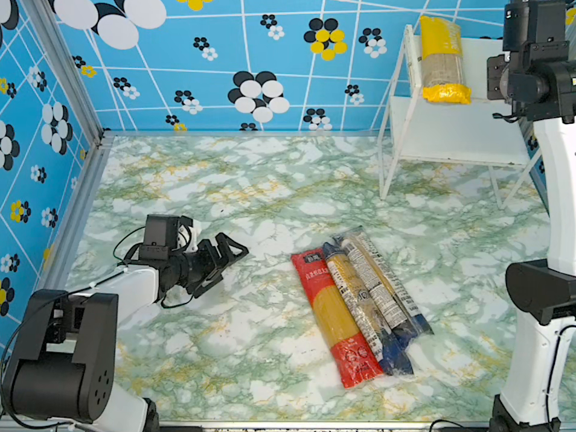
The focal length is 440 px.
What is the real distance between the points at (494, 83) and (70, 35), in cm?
90.7
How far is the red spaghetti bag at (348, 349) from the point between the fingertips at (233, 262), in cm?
28.3
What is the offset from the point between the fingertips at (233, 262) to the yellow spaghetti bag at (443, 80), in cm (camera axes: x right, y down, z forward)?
39.0, -35.3, -12.7
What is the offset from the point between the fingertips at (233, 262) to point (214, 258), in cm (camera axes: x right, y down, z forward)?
-2.6, -2.7, -9.4
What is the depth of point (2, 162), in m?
0.874
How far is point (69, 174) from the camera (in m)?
1.151
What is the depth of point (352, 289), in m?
0.888
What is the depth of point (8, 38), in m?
0.888
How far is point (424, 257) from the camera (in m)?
0.987
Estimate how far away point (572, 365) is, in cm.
84.0
